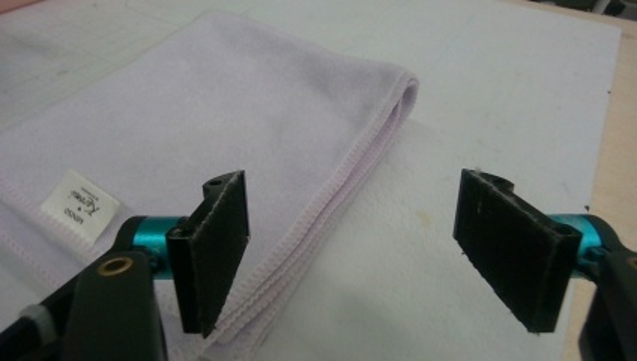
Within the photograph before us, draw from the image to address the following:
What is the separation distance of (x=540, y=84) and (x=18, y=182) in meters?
0.36

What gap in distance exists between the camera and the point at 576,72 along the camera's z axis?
0.850 ft

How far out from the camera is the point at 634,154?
0.20m

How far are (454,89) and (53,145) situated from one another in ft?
0.93

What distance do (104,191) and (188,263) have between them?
5.93 inches

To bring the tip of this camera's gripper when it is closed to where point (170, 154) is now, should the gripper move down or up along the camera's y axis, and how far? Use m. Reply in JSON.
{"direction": "up", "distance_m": 0.023}

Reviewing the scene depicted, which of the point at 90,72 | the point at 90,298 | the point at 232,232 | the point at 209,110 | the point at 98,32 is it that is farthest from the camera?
the point at 98,32

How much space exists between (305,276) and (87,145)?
173 millimetres

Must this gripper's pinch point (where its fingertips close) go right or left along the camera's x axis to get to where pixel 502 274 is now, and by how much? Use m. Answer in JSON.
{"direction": "right", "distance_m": 0.037}

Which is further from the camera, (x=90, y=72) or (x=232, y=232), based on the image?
(x=90, y=72)

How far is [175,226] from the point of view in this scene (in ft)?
0.25

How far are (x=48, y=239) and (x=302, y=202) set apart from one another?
0.13m

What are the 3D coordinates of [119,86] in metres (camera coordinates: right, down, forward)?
(-0.157, -0.074, 0.256)

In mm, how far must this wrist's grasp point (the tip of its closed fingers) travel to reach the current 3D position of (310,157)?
92

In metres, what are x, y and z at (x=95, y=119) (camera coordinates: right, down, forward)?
(-0.159, -0.043, 0.232)

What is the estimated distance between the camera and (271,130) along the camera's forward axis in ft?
0.72

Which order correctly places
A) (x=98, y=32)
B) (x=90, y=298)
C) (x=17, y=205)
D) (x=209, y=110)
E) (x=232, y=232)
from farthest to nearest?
(x=98, y=32) → (x=209, y=110) → (x=17, y=205) → (x=232, y=232) → (x=90, y=298)

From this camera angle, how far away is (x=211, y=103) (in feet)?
0.79

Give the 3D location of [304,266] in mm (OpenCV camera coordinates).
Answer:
(-7, 41, 156)

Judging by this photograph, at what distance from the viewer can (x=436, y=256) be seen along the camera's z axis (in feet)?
0.52

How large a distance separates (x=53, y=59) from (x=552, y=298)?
38.5 centimetres

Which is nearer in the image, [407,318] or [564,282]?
[564,282]

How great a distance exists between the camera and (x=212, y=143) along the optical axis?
213 millimetres

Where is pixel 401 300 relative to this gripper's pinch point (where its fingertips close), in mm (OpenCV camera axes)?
(28, 47, 32)

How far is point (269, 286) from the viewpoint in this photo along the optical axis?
145 mm

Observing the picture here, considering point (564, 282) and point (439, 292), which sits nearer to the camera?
point (564, 282)

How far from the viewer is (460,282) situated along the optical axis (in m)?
0.15
